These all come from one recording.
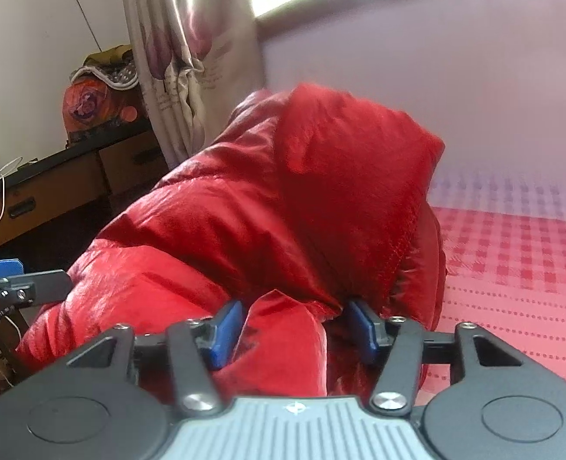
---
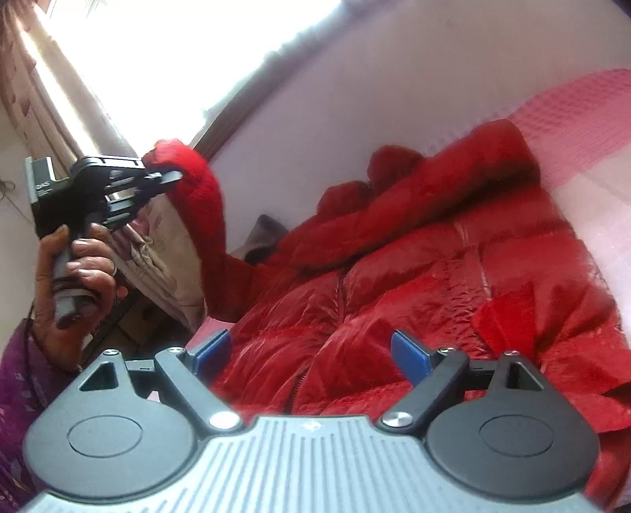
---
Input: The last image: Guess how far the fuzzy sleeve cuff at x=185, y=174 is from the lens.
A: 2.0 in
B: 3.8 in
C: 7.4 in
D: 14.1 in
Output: D
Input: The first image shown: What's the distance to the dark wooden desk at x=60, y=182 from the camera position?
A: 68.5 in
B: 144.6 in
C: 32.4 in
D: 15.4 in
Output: C
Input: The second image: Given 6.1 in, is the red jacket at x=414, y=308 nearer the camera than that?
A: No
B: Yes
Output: A
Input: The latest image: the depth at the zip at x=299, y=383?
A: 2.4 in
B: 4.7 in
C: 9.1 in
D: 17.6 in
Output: C
